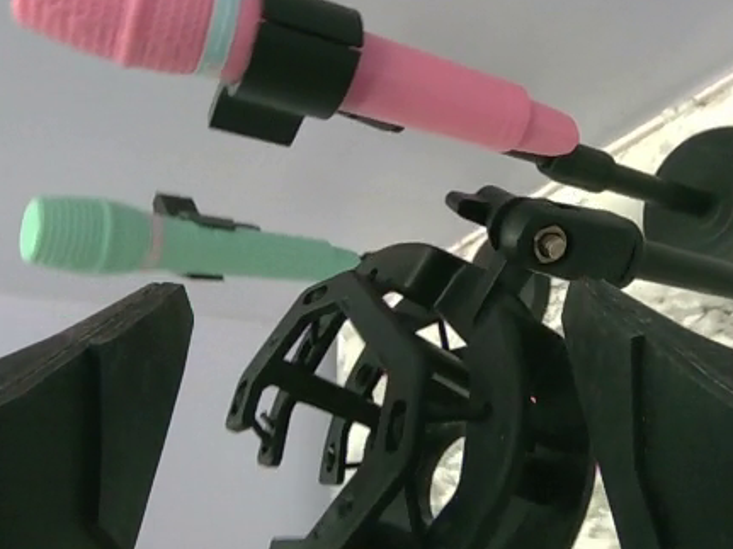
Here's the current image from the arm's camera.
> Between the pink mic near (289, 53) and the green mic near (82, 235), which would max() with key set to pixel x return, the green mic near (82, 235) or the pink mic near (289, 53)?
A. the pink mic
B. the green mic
A.
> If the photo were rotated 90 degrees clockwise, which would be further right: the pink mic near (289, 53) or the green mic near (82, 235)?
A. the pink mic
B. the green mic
A.
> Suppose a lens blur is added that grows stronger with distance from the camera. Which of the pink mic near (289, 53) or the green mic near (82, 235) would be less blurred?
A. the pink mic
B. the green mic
A.
